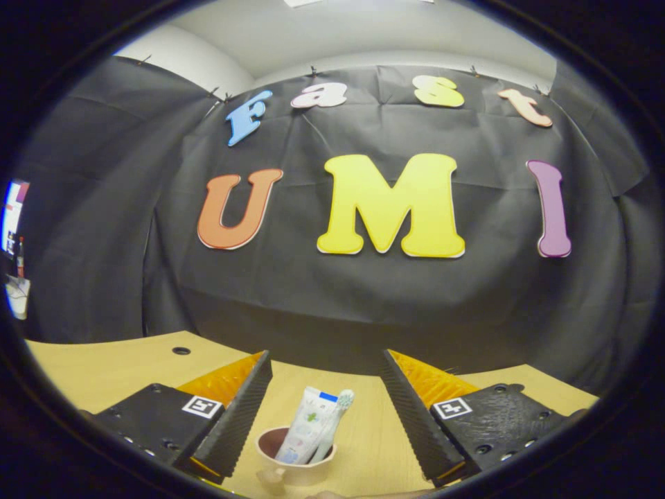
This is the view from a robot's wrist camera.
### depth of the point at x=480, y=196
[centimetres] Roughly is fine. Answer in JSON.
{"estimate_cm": 47}

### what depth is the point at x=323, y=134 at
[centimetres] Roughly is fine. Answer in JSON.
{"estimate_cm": 67}

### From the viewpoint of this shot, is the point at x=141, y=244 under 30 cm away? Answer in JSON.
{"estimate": false}

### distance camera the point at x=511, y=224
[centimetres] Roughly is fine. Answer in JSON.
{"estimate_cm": 42}

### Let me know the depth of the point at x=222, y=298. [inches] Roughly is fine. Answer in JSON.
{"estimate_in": 24}

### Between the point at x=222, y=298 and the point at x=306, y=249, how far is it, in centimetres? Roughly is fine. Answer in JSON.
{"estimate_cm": 32}

